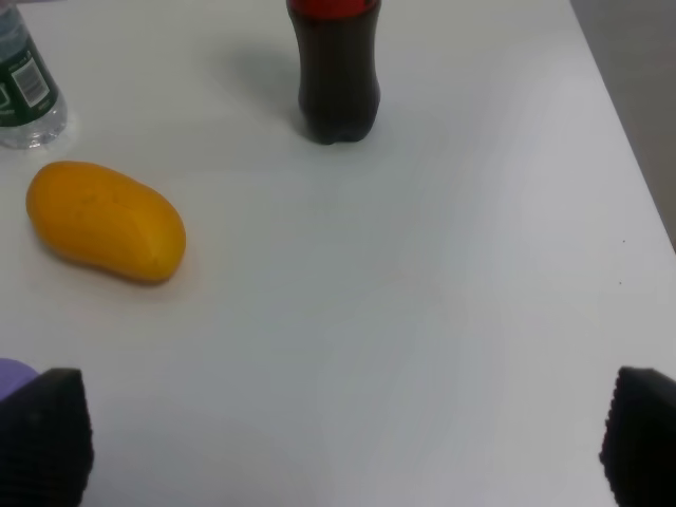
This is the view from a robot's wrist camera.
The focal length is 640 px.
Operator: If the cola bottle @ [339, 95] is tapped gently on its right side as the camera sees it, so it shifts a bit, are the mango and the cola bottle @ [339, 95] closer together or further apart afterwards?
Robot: closer together
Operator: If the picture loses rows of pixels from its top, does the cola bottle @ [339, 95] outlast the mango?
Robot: no
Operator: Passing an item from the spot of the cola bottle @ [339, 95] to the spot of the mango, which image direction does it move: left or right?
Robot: left
